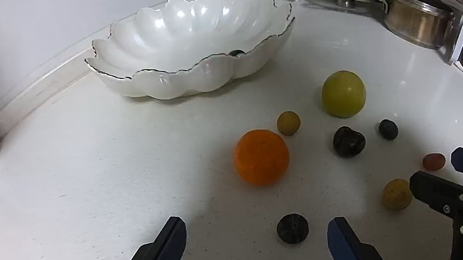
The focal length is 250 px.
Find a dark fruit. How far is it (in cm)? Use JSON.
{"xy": [349, 142], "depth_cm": 20.2}
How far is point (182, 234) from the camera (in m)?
0.10
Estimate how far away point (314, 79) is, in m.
0.29
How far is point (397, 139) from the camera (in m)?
0.23
